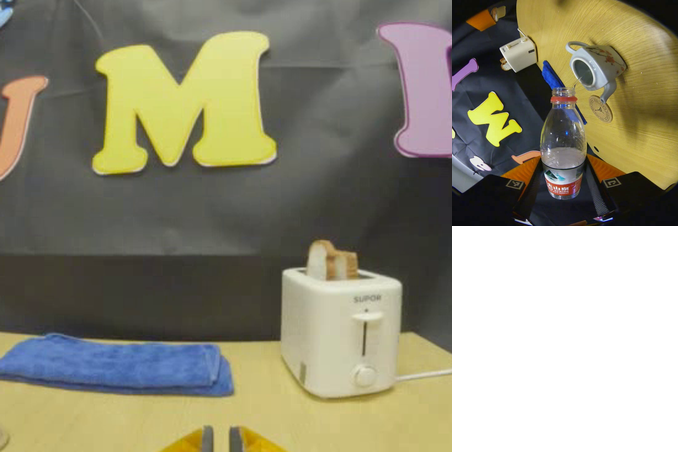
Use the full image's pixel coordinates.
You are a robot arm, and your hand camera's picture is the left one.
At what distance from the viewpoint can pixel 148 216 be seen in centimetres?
71.9

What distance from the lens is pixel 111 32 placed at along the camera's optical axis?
2.590 feet

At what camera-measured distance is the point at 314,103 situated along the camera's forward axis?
0.674 m

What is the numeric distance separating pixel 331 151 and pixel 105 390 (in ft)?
1.815

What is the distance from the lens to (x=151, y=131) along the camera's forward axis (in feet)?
2.425

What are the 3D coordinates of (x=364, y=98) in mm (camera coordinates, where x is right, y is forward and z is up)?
(243, 643, 260)

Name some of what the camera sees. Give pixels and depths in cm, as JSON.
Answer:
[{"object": "white toaster", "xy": [341, 333], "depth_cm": 42.5}, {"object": "folded blue cloth", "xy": [109, 364], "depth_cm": 51.5}]

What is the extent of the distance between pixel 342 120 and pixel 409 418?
54.2 cm

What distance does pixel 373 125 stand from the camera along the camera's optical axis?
2.082 feet

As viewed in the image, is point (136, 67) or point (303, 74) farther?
point (136, 67)

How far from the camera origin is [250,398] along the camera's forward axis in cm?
44.8

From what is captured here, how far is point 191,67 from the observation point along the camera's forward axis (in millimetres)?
737

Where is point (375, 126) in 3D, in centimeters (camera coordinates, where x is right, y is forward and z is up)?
(25.9, 63.3, 20.0)

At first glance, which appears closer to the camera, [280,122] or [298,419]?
[298,419]

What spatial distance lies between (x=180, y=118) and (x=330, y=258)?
0.416m

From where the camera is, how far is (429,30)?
0.595 meters

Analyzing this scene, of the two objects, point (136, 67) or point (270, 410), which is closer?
point (270, 410)

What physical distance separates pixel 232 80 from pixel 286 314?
495mm
